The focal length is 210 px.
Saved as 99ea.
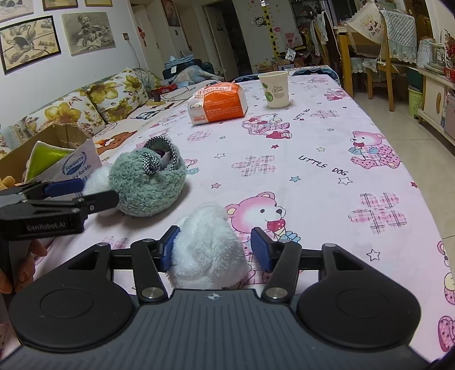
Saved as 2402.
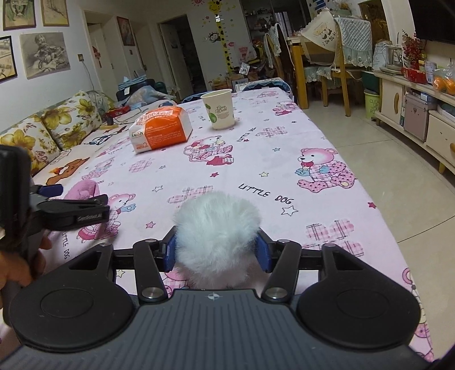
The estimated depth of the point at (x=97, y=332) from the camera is 37 mm.
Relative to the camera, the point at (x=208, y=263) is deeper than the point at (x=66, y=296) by 61 mm.
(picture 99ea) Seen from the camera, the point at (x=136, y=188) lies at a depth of 186 mm.
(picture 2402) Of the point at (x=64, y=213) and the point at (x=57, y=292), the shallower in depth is the point at (x=57, y=292).
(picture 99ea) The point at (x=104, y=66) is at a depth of 1459 mm.
